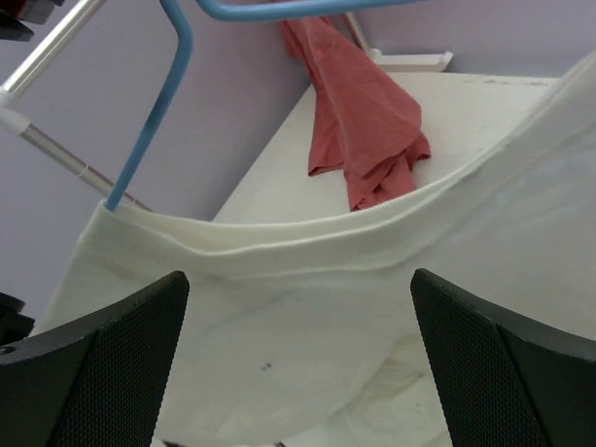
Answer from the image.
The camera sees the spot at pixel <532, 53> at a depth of 64 centimeters.
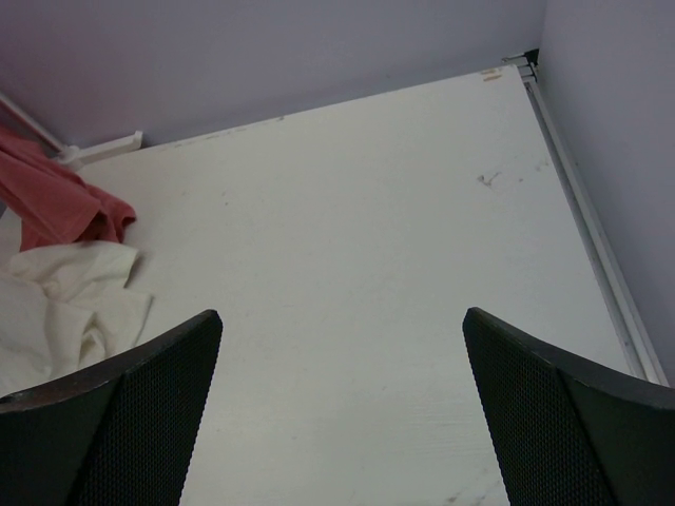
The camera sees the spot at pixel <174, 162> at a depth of 84 centimeters.
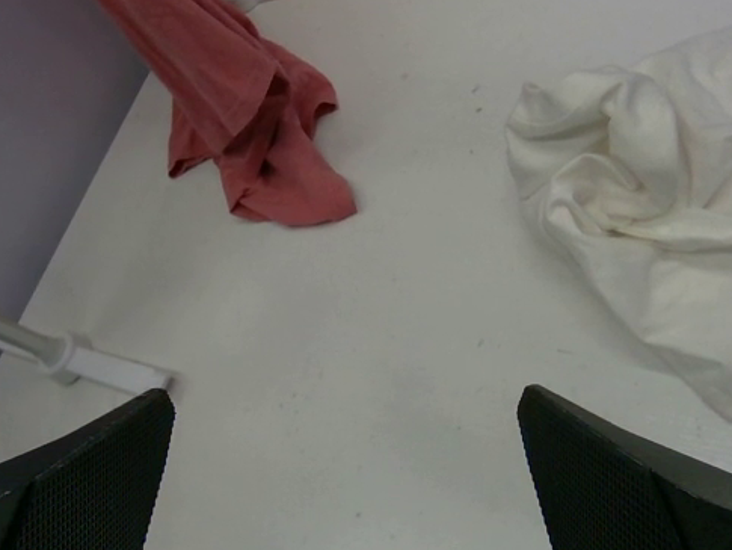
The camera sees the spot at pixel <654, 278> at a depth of 38 centimeters.
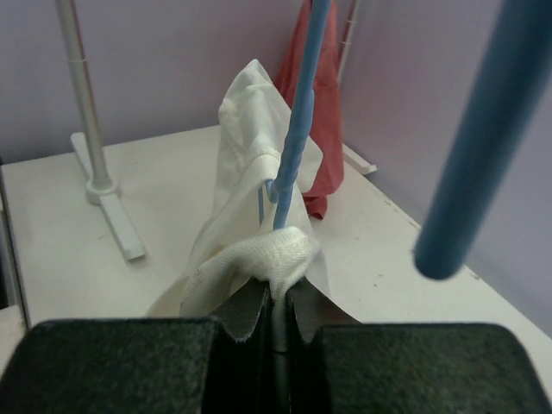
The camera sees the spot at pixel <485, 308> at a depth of 60 centimeters.
